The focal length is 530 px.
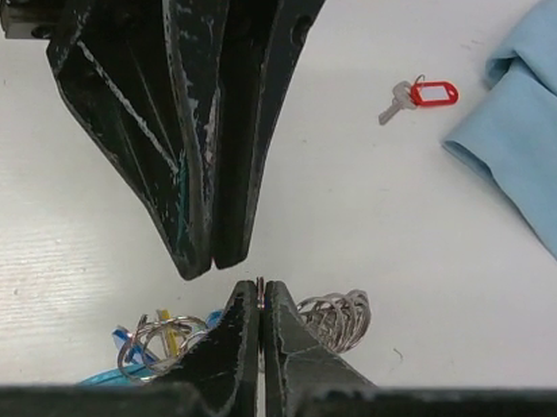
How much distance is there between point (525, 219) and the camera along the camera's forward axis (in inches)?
16.76

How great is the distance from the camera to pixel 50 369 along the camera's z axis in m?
0.29

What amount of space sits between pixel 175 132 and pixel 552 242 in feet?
1.19

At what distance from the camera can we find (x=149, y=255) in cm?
33.2

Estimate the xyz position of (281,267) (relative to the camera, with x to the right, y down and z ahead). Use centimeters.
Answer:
(0.2, 4.0, 35.2)

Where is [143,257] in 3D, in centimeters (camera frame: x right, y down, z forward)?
(-8.5, 3.1, 33.0)

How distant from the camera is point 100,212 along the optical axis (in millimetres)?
335

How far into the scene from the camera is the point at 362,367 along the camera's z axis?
1.113ft

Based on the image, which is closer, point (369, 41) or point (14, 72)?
point (14, 72)

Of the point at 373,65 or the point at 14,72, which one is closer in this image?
the point at 14,72

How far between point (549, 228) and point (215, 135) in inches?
14.02

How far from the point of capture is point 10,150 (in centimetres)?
33.5

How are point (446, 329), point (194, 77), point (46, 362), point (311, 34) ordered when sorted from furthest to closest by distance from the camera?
point (311, 34) > point (446, 329) > point (46, 362) > point (194, 77)

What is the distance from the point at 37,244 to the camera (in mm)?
316

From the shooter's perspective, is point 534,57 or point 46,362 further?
point 534,57

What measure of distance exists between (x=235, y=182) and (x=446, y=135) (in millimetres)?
318

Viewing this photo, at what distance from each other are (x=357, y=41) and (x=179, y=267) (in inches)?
13.54

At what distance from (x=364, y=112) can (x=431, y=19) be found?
0.14m

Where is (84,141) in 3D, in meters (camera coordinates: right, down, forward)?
(-0.129, -0.045, 0.352)

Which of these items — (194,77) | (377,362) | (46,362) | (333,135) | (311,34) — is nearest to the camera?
(194,77)

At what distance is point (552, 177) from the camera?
0.42 metres

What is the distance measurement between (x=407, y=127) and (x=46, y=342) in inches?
12.11

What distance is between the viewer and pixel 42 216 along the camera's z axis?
0.32 meters
